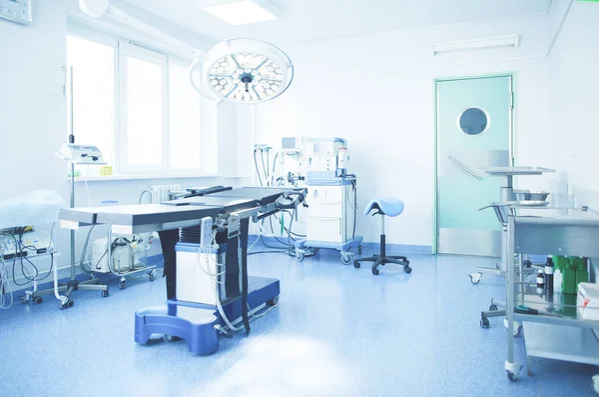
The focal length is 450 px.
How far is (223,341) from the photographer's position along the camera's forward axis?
2.69 m

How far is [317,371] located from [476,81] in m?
4.03

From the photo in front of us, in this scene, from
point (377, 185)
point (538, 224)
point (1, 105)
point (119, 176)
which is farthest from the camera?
point (377, 185)

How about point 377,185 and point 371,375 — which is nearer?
point 371,375

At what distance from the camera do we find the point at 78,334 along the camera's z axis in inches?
110

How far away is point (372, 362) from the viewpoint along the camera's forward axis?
2.38 metres

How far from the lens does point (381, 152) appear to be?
5.53 m

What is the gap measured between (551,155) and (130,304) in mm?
4393

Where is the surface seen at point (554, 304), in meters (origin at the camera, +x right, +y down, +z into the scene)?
(1.32, 0.55, 2.31)

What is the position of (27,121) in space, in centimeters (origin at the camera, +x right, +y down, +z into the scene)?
(-214, -61, 351)

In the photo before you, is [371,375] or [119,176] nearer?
[371,375]

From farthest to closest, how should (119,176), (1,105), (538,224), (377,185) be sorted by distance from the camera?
(377,185)
(119,176)
(1,105)
(538,224)

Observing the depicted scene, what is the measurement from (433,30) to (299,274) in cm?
321

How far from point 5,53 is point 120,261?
1854 millimetres

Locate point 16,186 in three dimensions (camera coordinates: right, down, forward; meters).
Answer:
(-2.18, -0.09, 3.45)

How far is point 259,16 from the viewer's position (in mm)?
4637

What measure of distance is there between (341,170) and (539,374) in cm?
304

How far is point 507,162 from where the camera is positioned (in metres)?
4.98

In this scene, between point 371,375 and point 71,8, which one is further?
point 71,8

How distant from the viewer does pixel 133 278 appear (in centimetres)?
416

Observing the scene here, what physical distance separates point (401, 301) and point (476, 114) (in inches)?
106

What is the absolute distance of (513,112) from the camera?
16.2 ft

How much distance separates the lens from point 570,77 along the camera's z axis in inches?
140
